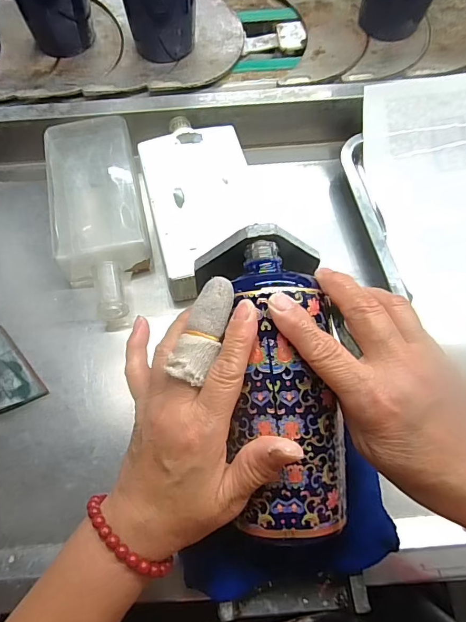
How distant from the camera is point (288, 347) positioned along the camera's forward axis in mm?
251

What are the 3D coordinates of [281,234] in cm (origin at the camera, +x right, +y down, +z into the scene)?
(3.4, -5.5, 30.3)

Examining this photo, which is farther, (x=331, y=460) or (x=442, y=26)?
(x=442, y=26)

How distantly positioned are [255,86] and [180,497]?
1.516 ft

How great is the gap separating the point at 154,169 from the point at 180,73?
15.8 cm

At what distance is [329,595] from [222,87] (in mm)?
520

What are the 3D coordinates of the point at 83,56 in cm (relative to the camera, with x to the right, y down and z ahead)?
(-18.6, -31.5, 50.9)

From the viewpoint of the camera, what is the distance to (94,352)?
386 millimetres

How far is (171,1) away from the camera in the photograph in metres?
0.455

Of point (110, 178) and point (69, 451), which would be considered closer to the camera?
point (69, 451)

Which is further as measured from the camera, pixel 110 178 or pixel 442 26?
pixel 442 26

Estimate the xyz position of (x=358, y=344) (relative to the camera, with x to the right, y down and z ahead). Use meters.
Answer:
(0.072, 0.020, 0.248)

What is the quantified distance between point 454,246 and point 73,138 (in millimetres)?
413

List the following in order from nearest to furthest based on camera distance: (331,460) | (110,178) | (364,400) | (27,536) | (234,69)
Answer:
(364,400)
(331,460)
(27,536)
(110,178)
(234,69)

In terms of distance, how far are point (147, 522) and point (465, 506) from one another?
167 mm

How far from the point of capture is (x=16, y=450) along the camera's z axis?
350 millimetres

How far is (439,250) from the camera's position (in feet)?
1.453

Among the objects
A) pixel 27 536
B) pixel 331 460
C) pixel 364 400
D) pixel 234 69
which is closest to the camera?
pixel 364 400

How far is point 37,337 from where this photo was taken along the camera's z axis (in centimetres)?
39.1

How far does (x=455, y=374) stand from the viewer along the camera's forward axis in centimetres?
23.1

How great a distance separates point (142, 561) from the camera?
234 mm

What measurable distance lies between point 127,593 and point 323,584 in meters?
0.151

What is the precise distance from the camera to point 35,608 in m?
0.239
